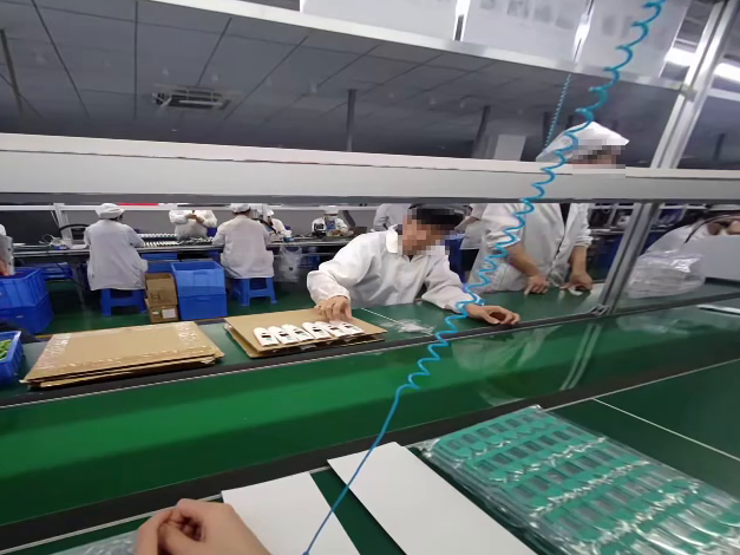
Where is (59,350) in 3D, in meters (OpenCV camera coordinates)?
(-0.712, 0.219, 0.694)

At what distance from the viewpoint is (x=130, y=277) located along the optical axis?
311.8cm

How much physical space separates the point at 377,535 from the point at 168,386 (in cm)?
54.5

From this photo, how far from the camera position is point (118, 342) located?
77.1cm

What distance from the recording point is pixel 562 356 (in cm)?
223.7

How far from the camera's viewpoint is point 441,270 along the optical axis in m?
1.60

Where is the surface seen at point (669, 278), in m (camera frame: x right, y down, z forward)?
(1.277, 0.028, 2.014)

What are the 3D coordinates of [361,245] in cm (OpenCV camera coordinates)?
(-3.8, -14.8, 138.4)

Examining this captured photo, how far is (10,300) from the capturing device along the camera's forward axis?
2.31 m

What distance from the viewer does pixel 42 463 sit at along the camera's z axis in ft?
1.18

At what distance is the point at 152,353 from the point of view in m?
0.73

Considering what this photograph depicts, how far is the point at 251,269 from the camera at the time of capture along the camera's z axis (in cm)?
357.8

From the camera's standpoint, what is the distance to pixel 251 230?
11.062 feet
